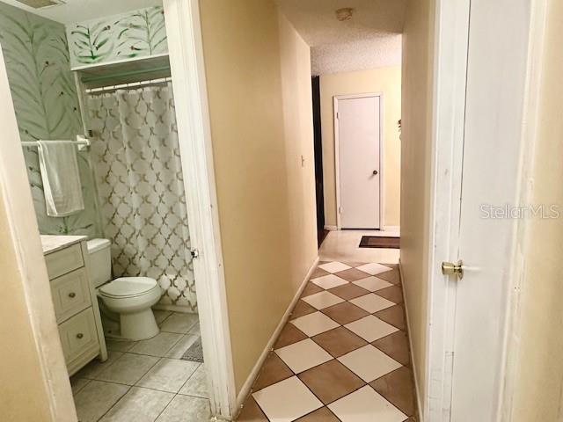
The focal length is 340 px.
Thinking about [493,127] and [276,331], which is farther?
[276,331]

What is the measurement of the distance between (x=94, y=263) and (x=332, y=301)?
1916mm

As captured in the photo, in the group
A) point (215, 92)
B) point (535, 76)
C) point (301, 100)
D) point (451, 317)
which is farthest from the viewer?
point (301, 100)

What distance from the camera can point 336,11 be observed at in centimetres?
255

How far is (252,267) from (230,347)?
0.46m

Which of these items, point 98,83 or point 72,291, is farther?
point 98,83

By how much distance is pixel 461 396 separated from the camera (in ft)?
4.10

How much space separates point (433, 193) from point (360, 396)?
3.98 feet

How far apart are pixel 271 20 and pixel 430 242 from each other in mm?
1861

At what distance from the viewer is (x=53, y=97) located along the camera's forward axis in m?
2.44

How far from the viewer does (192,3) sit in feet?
4.46

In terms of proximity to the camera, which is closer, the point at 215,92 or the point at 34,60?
the point at 215,92

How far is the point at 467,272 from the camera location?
1.15 meters

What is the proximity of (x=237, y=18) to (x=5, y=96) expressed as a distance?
4.44ft

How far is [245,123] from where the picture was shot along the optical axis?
1.87 metres

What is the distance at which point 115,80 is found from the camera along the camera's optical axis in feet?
9.08

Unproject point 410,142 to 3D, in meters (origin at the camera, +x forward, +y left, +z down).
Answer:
(2.16, -0.83, -0.44)

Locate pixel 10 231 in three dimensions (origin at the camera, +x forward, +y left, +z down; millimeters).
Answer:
(753, 606, 46)

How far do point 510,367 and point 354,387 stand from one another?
4.81ft

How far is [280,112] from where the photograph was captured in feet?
8.00

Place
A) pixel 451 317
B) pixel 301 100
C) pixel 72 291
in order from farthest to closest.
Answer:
pixel 301 100
pixel 72 291
pixel 451 317

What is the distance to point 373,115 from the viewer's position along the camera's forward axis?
4.84 meters

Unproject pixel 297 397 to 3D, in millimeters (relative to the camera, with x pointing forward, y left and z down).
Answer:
(1829, -88, 1016)
